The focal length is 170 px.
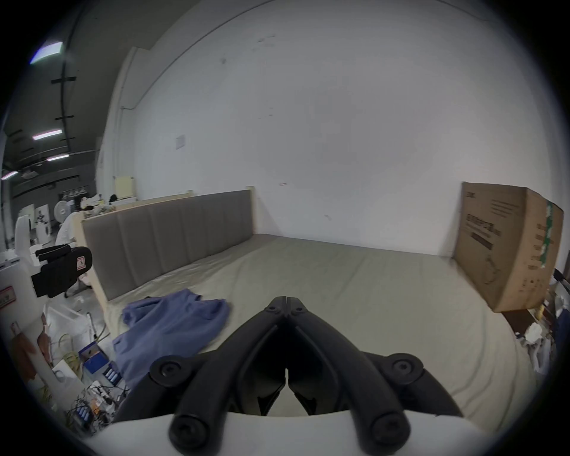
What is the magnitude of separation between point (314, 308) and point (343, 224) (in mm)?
702

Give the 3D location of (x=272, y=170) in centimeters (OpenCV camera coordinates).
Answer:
(-9.2, -43.2, 121.2)

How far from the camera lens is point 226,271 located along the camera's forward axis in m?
0.749

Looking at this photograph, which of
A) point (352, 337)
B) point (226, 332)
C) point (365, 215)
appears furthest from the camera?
point (365, 215)

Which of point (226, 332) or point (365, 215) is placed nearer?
point (226, 332)

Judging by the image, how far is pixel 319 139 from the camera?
3.291 ft

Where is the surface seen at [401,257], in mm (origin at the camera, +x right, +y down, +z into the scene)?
(679, 168, 820)

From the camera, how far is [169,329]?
335mm

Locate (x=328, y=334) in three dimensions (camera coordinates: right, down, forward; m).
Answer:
(0.020, 0.049, 0.067)

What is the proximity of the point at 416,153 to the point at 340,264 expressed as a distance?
2.680 ft

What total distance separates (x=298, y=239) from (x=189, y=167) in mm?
1473

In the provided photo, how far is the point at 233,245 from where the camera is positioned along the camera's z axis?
44.71 inches

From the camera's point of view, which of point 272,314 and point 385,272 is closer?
point 272,314

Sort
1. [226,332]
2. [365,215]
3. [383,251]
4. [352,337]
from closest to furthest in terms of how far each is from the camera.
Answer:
[352,337]
[226,332]
[383,251]
[365,215]

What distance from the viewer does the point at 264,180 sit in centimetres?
126.3

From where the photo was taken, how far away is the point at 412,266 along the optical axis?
714 millimetres

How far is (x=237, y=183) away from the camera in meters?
1.387

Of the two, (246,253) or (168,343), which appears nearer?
(168,343)

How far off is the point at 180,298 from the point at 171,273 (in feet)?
0.835

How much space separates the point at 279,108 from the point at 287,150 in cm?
35.0

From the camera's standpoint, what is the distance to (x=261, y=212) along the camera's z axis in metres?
1.351

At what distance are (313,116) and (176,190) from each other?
6.033ft

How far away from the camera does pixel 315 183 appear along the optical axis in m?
1.100
